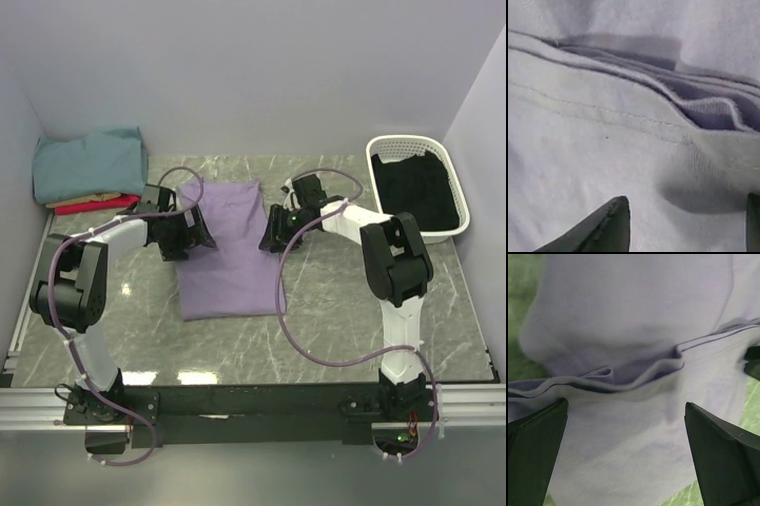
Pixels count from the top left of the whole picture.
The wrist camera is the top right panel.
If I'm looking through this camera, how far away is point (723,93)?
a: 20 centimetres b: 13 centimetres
b

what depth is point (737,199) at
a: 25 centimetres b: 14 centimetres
b

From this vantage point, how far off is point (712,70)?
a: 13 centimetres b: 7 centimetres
a

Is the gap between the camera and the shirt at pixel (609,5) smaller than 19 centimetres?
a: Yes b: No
a

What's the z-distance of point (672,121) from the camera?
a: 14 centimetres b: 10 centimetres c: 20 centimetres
a

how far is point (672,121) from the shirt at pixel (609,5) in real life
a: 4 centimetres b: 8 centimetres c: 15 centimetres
a

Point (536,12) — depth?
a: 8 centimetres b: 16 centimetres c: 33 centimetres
b

